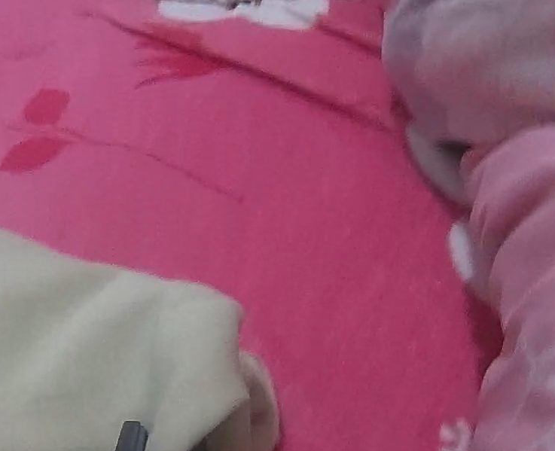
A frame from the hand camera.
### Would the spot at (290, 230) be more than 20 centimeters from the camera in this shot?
yes

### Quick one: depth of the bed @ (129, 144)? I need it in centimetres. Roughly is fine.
39 centimeters

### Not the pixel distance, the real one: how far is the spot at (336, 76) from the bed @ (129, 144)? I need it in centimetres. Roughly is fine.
17 centimeters

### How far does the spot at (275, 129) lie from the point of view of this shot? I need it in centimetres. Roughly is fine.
39 centimeters

